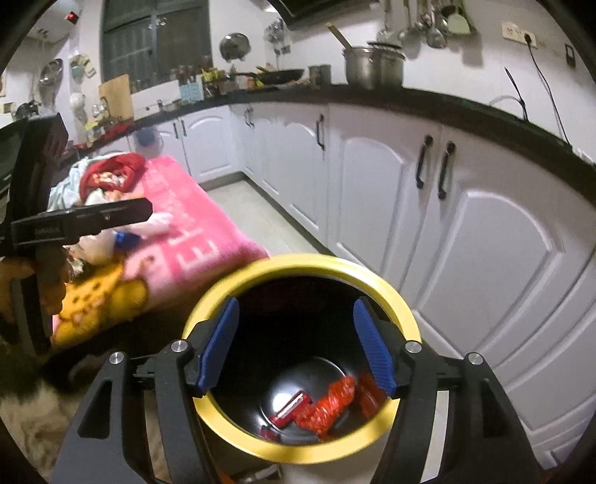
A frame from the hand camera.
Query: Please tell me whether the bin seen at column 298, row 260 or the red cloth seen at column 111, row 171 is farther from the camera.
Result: The red cloth.
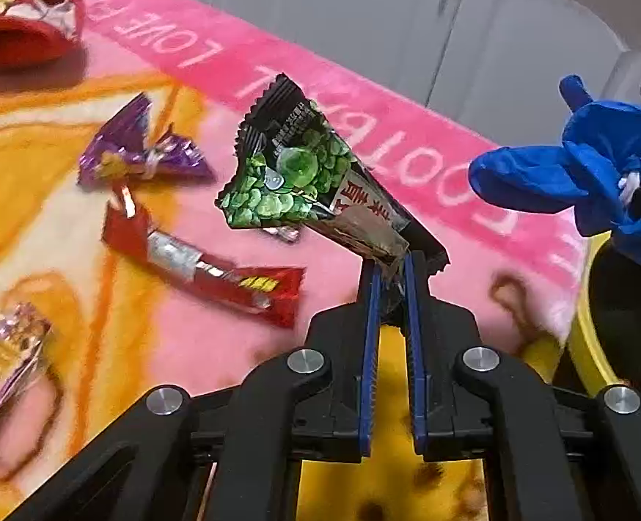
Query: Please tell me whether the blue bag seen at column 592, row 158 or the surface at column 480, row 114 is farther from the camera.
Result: The surface at column 480, row 114.
